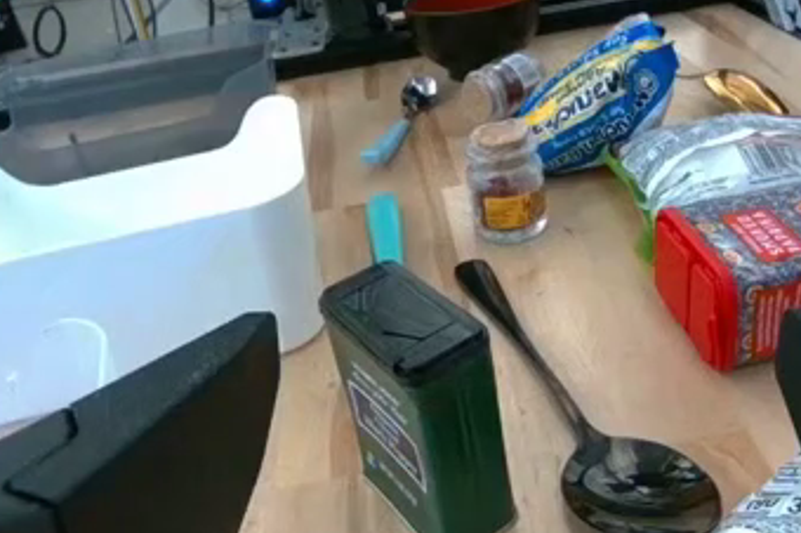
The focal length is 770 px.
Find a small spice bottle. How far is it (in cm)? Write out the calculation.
Pixel: (505, 166)
Edge pixels: (500, 121), (511, 241)
Span in pixels = √((511 − 500)² + (241 − 121)²) = 121 px
True span ≈ 6.4 cm
Depth = focal length × true span ÷ span in pixels = 770 × 6.4 ÷ 121 = 40.7 cm
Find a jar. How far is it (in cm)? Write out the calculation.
Pixel: (498, 86)
Edge pixels: (461, 110), (541, 70)
Span in pixels = √((541 − 461)² + (110 − 70)²) = 89 px
True span ≈ 6.8 cm
Depth = focal length × true span ÷ span in pixels = 770 × 6.8 ÷ 89 = 58.8 cm
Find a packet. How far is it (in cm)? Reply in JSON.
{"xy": [604, 97], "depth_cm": 43.9}
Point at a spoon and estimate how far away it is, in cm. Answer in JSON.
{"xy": [639, 494], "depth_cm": 24.6}
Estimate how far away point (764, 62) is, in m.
0.599
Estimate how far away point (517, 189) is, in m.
0.403
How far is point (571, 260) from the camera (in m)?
0.392
